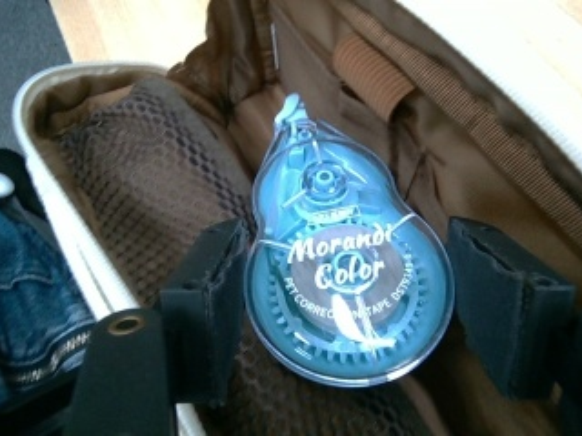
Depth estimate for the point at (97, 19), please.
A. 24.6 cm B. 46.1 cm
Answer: A. 24.6 cm
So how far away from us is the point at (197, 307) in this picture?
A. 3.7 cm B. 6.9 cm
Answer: B. 6.9 cm
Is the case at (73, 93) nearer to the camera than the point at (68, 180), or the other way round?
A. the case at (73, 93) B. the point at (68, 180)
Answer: B. the point at (68, 180)
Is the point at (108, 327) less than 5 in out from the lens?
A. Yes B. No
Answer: A. Yes
